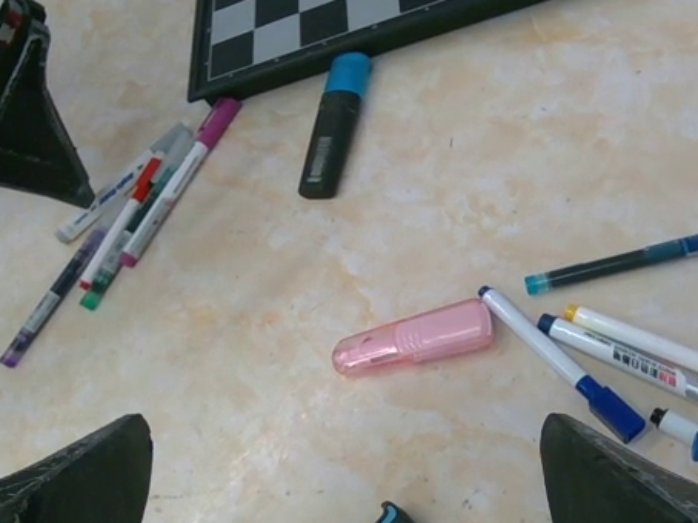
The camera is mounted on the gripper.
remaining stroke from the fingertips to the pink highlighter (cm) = 14
